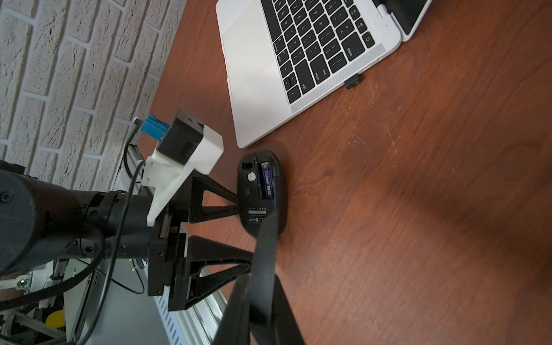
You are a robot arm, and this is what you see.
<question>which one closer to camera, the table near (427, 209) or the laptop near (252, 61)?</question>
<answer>the table</answer>
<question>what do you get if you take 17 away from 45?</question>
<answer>45 minus 17 is 28.</answer>
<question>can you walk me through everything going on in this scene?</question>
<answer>a robot arm with a black gripper is reaching over a reddish-brown wooden surface, next to an upside-down black mouse with its battery compartment open. a silver laptop with black keys sits at the top, with a small black dongle plugged into its side. there's a pale brick-patterned wall off to the left, and the dark fingers of another gripper poke in from the bottom.</answer>
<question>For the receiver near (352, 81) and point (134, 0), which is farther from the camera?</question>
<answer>I'd go with point (134, 0).</answer>
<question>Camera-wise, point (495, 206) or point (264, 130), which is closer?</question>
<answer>Point (495, 206) is in front.</answer>
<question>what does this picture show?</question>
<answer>a robot gripper at an overturned black mouse on a wooden table, with an open silver laptop nearby.</answer>
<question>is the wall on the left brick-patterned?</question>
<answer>yes, it is</answer>
